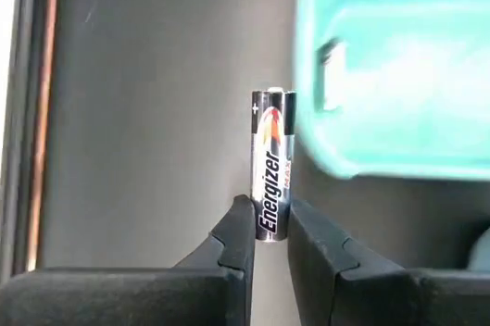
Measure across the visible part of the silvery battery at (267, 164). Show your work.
Actual span ≈ 1.3 cm
Edge pixels: (251, 164), (291, 164)
Span in the image = 291 - 251 = 40 px
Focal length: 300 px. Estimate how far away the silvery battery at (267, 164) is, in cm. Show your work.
Depth = focal length × actual span / span in the image = 300 × 1.3 / 40 = 9.8 cm
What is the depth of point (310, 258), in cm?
7.5
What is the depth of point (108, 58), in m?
0.265
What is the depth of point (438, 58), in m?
0.223
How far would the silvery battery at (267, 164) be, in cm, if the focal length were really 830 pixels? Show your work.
Depth = focal length × actual span / span in the image = 830 × 1.3 / 40 = 27.0 cm
